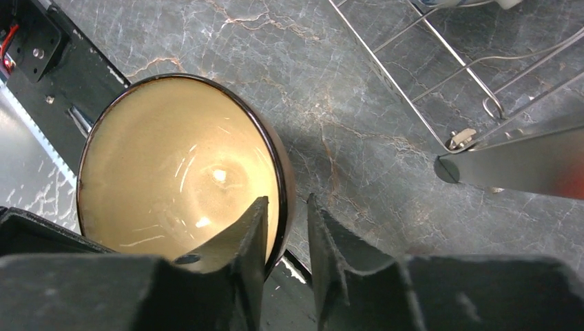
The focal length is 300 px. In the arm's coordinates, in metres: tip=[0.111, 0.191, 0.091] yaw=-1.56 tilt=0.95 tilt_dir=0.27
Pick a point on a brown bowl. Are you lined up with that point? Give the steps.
Brown bowl: pixel (183, 158)
Going straight down, the gripper lands at: (287, 199)
Gap right in the picture ≈ -0.079 m
Gap up in the picture ≈ 0.023 m
Picture right, in the arm's axes = (cos(yaw), sin(yaw)) = (cos(-1.56), sin(-1.56)) = (0.011, -1.000)
Picture up, in the arm's axes = (-sin(yaw), cos(yaw)) = (1.000, 0.011)
Move = gap right × picture right + gap up × picture up = -0.079 × (0.011, -1.000) + 0.023 × (1.000, 0.011) = (0.022, 0.079) m
Goal = tip + move = (0.111, 0.191) + (0.022, 0.079) = (0.133, 0.270) m
Length of the move = √(0.022² + 0.079²) = 0.082 m
Lined up (within 0.02 m)? 0.082 ≥ 0.02, so no
